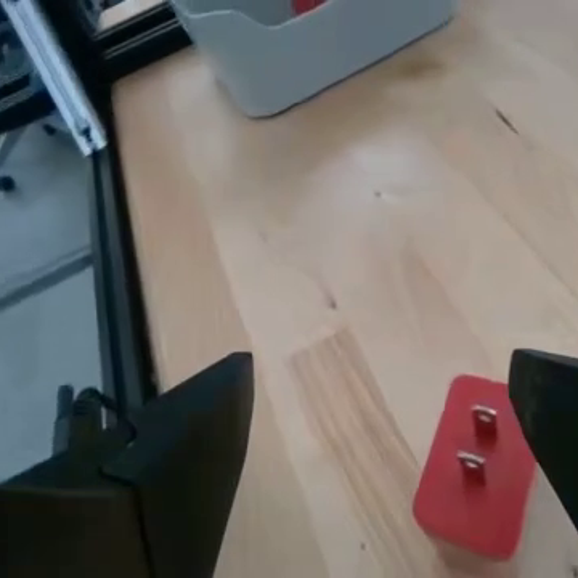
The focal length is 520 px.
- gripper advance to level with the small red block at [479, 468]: 0.5 inches
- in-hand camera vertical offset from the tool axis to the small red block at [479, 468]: down by 1.3 inches
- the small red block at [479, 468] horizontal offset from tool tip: right by 1.0 inches
